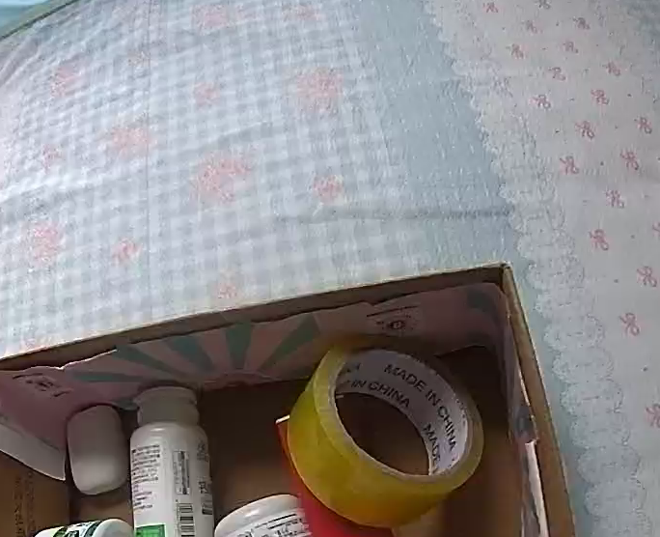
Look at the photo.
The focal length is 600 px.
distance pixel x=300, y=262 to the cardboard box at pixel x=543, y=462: 22 centimeters.
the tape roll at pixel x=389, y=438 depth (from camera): 34 centimeters.
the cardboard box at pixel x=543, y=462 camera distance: 23 centimeters.
